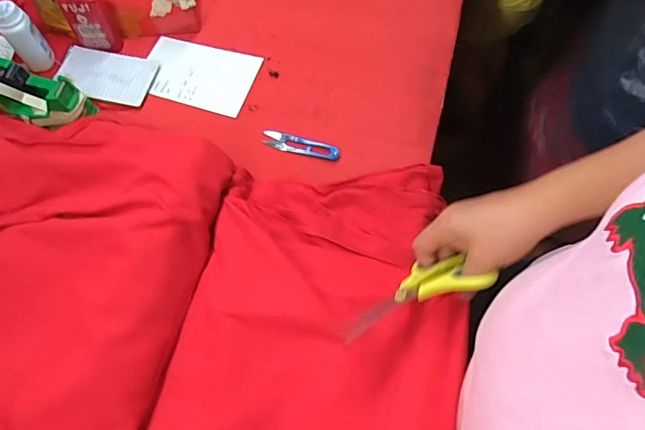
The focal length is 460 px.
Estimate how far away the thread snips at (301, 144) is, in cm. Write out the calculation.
Edges: (264, 137), (340, 156)
Real span ≈ 10.4 cm
Apparent span = √((340 − 264)² + (156 − 137)²) = 78 px
Distance = focal length × real span / apparent span = 460 × 10.4 / 78 = 61.3 cm
